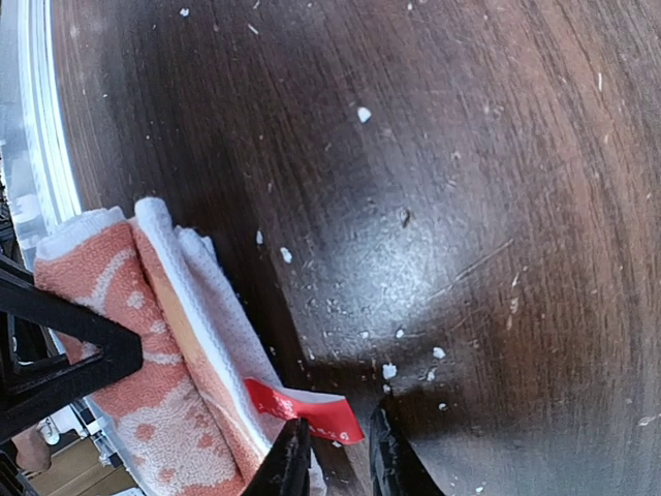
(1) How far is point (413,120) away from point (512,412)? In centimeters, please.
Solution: 7.1cm
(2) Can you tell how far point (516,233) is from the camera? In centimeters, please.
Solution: 6.1cm
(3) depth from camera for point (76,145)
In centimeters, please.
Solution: 16.5cm
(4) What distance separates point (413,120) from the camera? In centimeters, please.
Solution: 6.5cm
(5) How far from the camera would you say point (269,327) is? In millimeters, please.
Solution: 108mm
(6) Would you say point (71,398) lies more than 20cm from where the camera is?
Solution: nope
